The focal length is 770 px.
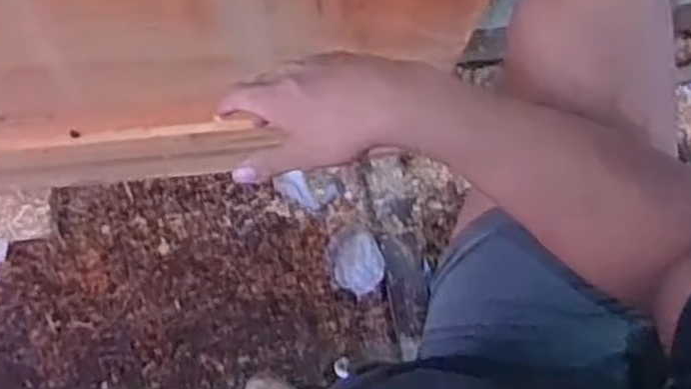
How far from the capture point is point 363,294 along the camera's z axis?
150.7 cm

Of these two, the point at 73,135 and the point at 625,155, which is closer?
the point at 625,155

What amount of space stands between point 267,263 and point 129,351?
0.32 meters

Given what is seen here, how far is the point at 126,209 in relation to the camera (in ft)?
5.04

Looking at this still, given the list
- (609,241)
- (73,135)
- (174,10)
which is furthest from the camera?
(73,135)

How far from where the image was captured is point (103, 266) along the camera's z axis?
1.51 meters

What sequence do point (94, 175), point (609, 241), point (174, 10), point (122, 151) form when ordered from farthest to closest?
point (94, 175), point (122, 151), point (174, 10), point (609, 241)

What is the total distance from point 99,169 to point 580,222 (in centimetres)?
115.5

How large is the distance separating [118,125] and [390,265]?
65.1 centimetres

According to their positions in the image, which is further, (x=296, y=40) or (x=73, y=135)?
(x=73, y=135)

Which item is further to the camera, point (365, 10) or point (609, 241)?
point (365, 10)

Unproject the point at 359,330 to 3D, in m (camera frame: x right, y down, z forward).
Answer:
(0.028, 0.268, 1.523)

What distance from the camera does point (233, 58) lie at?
95.0 cm

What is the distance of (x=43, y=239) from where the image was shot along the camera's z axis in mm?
1464

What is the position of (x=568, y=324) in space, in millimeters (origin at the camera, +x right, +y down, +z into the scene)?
(146, 85, 512)

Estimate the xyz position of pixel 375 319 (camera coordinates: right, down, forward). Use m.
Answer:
(0.060, 0.246, 1.520)

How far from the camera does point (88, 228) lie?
150.8 centimetres

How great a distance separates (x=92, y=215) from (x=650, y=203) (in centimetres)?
127.8

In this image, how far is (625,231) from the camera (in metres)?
0.43

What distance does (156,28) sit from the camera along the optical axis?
87.6 centimetres

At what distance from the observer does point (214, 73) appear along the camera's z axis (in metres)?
0.98

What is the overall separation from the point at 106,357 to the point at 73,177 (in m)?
0.36

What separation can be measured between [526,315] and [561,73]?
6.48 inches
